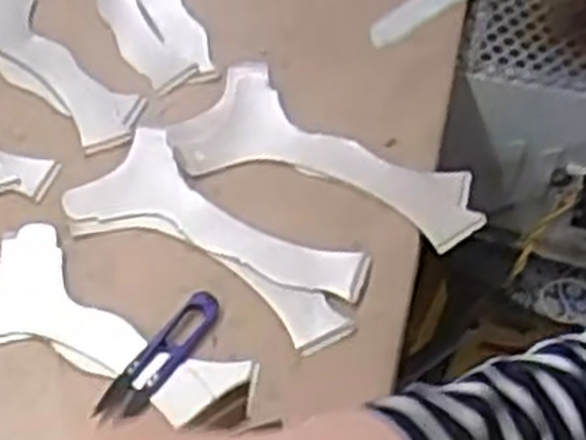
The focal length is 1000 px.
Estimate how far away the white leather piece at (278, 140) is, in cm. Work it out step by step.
Edges: (169, 128), (484, 225)
True size ≈ 20.9 cm
Size in the image = sqrt((484 - 169)^2 + (225 - 128)^2) = 330 px
Distance from the camera = focal length * true size / size in the image = 1000 * 20.9 / 330 = 63.3 cm
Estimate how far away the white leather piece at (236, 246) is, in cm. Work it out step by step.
Edges: (77, 187), (351, 331)
True size ≈ 18.9 cm
Size in the image = sqrt((351 - 77)^2 + (331 - 187)^2) = 310 px
Distance from the camera = focal length * true size / size in the image = 1000 * 18.9 / 310 = 61.0 cm
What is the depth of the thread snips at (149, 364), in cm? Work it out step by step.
Edges: (214, 296), (103, 422)
True size ≈ 9.6 cm
Size in the image = sqrt((214 - 103)^2 + (422 - 296)^2) = 168 px
Distance from the camera = focal length * true size / size in the image = 1000 * 9.6 / 168 = 57.1 cm
